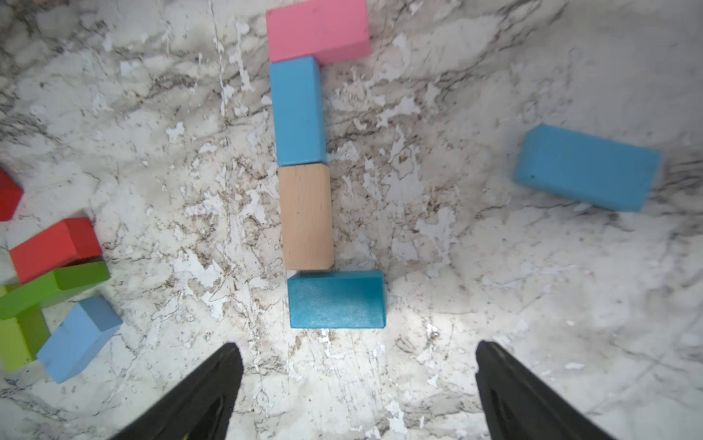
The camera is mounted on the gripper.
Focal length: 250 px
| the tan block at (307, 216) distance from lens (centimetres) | 14.9 |
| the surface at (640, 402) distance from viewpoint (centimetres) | 13.9 |
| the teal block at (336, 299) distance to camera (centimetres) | 14.8 |
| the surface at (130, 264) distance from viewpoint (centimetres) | 18.8 |
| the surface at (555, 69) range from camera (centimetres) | 13.8 |
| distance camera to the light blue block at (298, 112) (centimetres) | 14.7 |
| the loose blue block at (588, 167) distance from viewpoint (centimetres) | 12.6 |
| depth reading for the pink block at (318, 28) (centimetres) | 14.2 |
